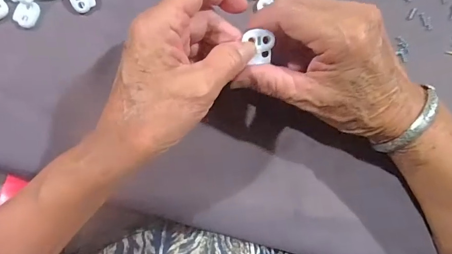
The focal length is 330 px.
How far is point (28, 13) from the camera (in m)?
0.27
